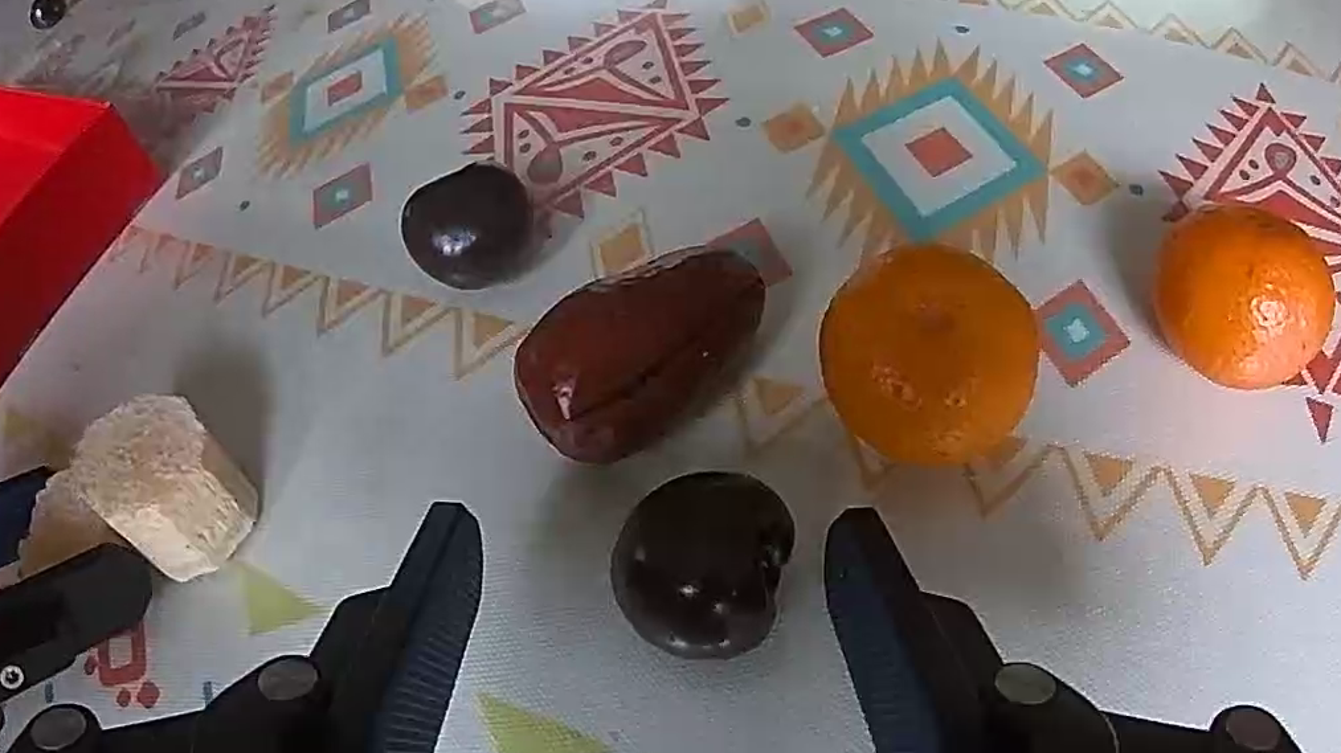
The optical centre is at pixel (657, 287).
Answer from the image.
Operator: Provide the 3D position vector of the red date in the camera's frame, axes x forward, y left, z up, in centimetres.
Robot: 12.6, 0.2, -0.6
